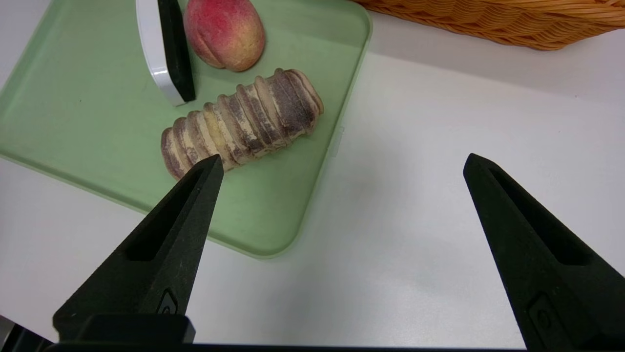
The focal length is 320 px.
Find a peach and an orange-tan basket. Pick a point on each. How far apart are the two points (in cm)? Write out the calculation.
Peach: at (224, 31), depth ≈ 27.4 cm
Orange-tan basket: at (543, 25), depth ≈ 24.9 cm
Difference in the image plane ≈ 26.0 cm
Depth difference = 27.4 - 24.9 = 2.5 cm
Straight-line distance = sqrt(difference in the image plane^2 + depth difference^2) = sqrt(26.0^2 + 2.5^2) = 26.1 cm
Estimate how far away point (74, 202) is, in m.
0.33
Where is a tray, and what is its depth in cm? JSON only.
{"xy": [88, 113], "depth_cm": 34.6}
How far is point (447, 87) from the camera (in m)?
0.30
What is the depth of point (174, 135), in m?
0.28
